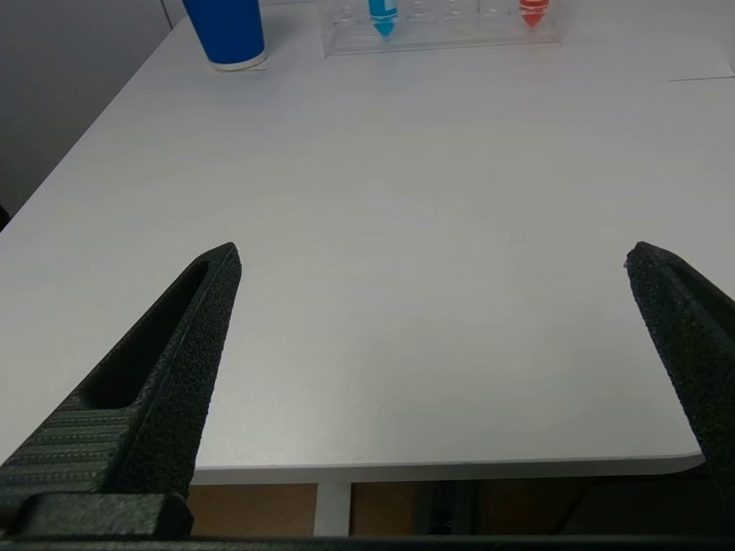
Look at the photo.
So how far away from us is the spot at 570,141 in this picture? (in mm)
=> Approx. 358 mm
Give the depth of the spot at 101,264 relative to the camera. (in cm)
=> Approx. 31.8 cm
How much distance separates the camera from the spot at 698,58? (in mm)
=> Approx. 431 mm
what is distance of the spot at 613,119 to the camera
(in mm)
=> Approx. 374 mm
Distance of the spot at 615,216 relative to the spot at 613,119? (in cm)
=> Approx. 12.1 cm
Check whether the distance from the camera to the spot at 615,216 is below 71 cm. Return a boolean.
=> True
